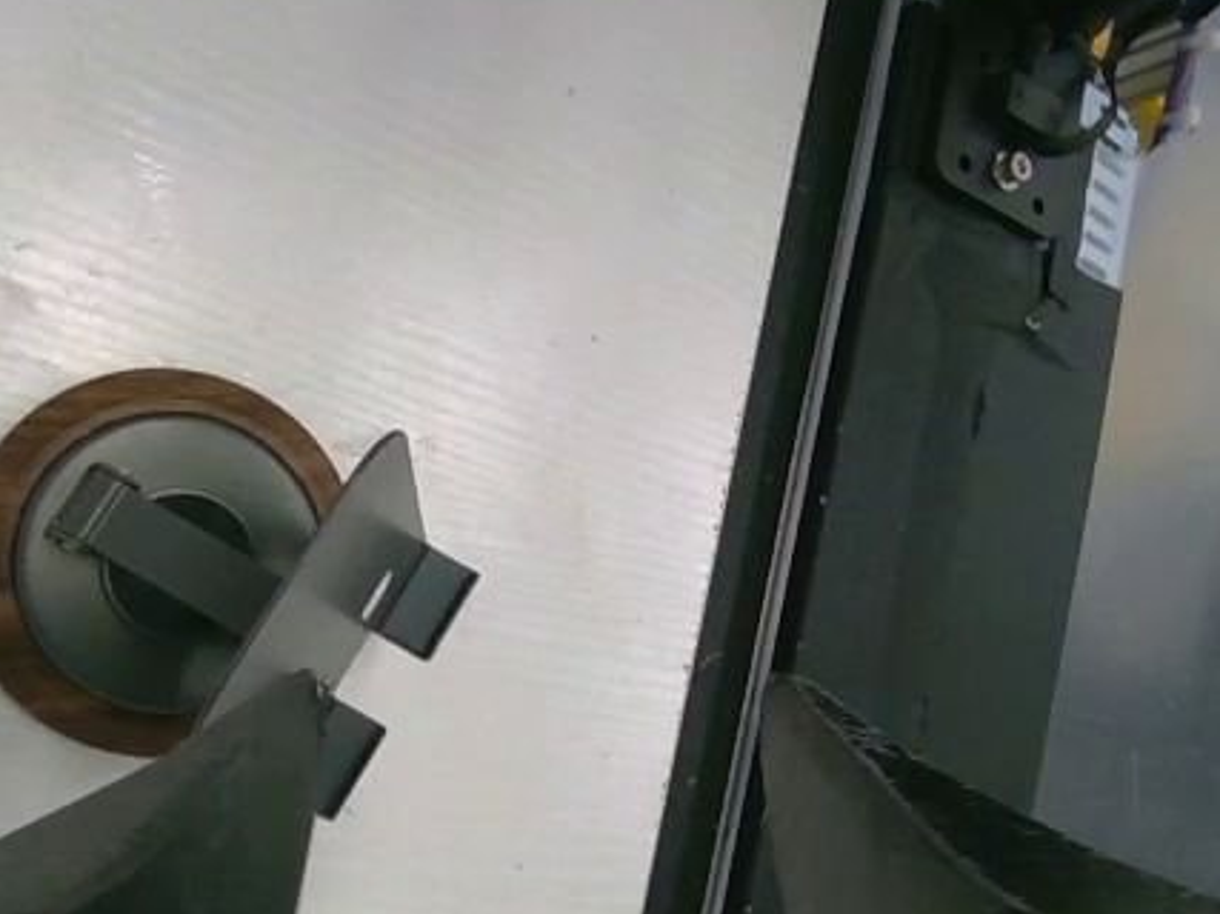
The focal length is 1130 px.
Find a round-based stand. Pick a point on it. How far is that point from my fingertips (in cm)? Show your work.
Where the fingertips would meet: pixel (539, 701), depth ≈ 14.9 cm
Round-based stand: pixel (150, 469), depth ≈ 26.8 cm
Ahead = object depth - fingertip depth = 26.8 - 14.9 = 11.9 cm
Right of the fingertips ≈ -9.5 cm
Down from the fingertips ≈ -4.2 cm
Straight-line distance = sqrt(ahead^2 + right^2 + down^2) = sqrt(11.9^2 + (-9.5)^2 + (-4.2)^2) = 15.8 cm
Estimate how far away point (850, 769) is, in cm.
10.9
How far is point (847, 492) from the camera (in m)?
0.38
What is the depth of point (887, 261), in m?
0.39
